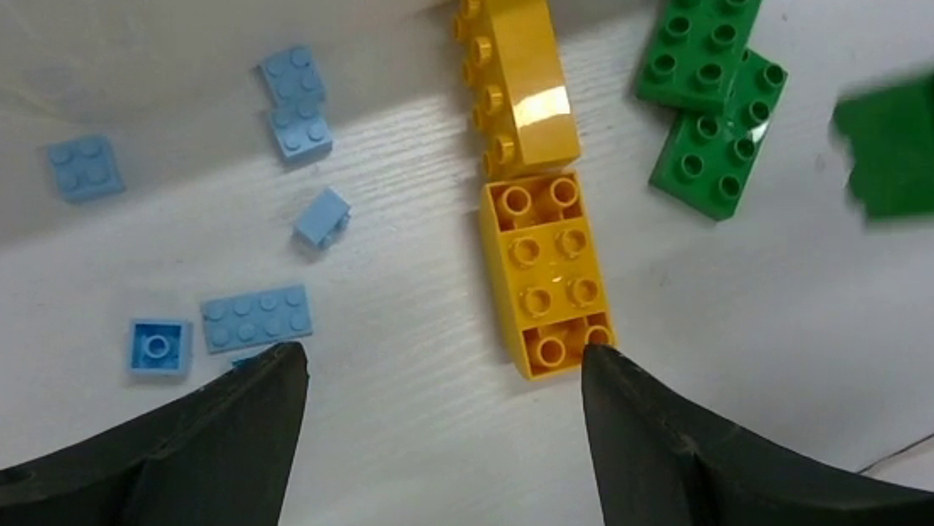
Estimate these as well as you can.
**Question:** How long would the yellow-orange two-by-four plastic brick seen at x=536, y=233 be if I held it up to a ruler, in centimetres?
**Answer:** Roughly 6 centimetres.

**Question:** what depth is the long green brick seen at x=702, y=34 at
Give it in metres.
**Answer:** Roughly 0.23 metres.

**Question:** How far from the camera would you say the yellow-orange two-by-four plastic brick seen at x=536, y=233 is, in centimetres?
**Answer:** 21 centimetres from the camera.

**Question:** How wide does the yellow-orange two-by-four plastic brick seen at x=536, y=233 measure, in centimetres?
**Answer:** About 4 centimetres.

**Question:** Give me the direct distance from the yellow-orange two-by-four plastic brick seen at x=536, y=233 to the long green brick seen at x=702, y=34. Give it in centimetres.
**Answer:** roughly 10 centimetres

